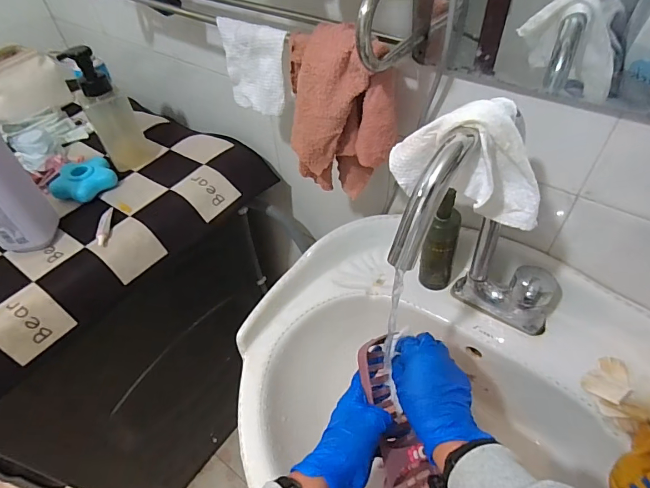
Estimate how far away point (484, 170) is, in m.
0.31
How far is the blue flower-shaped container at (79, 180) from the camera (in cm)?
69.6
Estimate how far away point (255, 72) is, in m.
0.52
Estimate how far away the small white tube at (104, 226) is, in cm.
63.0
